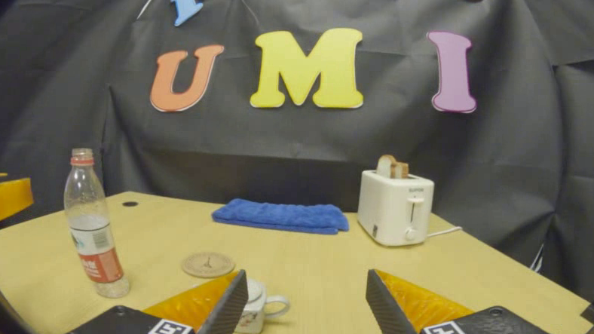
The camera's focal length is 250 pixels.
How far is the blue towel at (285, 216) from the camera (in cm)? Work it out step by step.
Physical size ≈ 37.6 cm
Edge pixels: (213, 212), (347, 220)
Apparent size = √((347 − 213)² + (220 − 212)²) = 134 px
Depth = focal length × physical size ÷ apparent size = 250 × 37.6 ÷ 134 = 70.1 cm
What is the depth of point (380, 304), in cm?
11.2
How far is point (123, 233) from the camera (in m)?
0.478
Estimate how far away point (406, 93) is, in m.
0.659
